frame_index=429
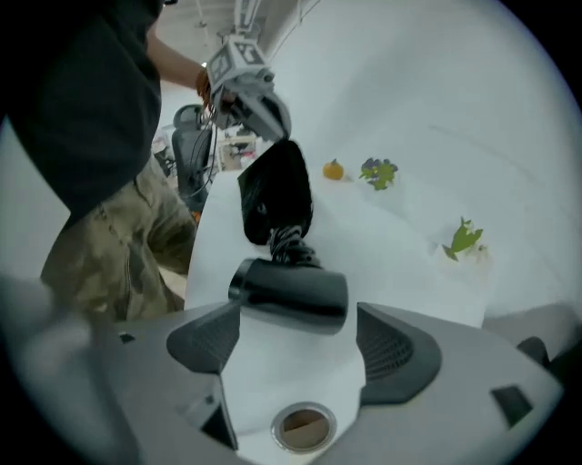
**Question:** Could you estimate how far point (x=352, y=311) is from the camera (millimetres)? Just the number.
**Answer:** 175

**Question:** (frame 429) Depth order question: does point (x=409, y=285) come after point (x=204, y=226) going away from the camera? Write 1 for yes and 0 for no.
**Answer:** 0

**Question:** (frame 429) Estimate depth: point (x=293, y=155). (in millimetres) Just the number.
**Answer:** 191

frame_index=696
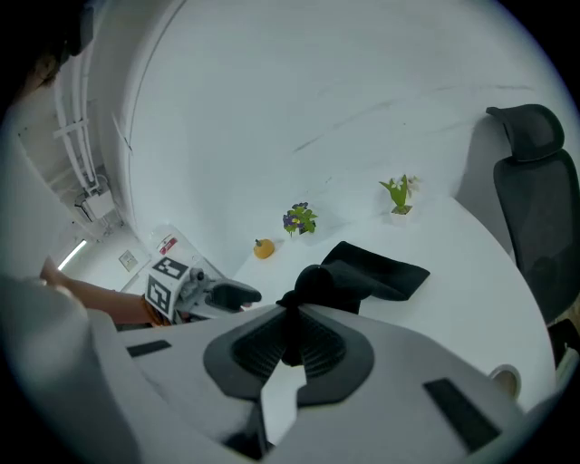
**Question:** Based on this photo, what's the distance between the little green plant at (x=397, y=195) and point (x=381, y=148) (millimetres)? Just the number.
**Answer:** 145

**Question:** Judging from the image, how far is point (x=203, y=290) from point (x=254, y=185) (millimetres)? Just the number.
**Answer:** 438

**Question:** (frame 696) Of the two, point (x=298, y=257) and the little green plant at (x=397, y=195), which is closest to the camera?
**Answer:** little green plant at (x=397, y=195)

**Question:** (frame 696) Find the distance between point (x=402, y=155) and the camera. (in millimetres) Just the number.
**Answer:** 291

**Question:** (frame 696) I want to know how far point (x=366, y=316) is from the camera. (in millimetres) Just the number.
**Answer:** 211

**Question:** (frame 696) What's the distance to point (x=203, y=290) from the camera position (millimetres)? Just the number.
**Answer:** 215

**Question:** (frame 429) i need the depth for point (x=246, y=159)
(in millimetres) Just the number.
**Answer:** 2180

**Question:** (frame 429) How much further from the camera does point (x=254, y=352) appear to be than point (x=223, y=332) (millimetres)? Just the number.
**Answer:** 67

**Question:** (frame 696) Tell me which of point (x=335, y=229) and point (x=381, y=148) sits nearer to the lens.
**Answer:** point (x=381, y=148)

